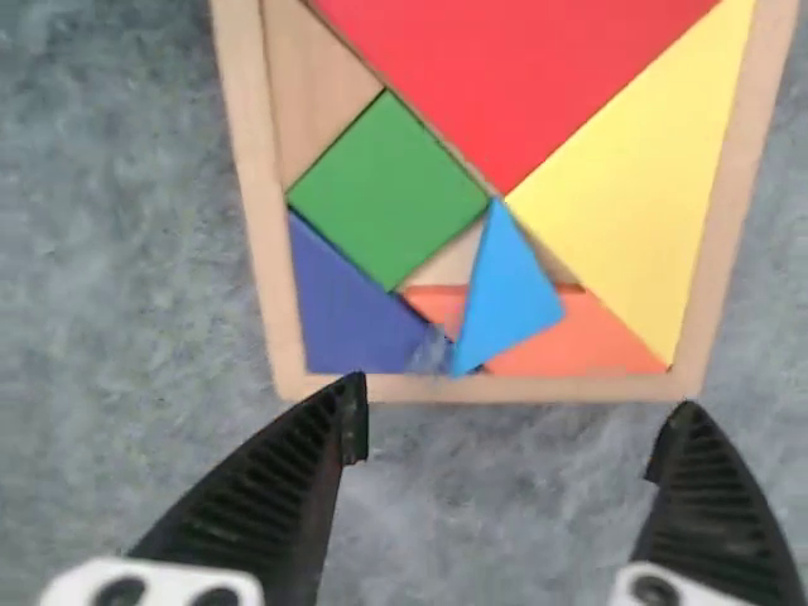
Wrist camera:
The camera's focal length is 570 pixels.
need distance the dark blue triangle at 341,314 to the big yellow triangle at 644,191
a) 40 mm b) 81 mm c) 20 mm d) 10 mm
b
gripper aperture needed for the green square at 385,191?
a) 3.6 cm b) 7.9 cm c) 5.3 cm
a
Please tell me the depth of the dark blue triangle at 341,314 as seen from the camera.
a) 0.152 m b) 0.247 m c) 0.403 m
a
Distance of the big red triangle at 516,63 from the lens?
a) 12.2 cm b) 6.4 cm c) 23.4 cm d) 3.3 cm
a
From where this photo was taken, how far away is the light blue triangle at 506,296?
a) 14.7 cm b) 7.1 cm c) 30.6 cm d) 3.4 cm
a
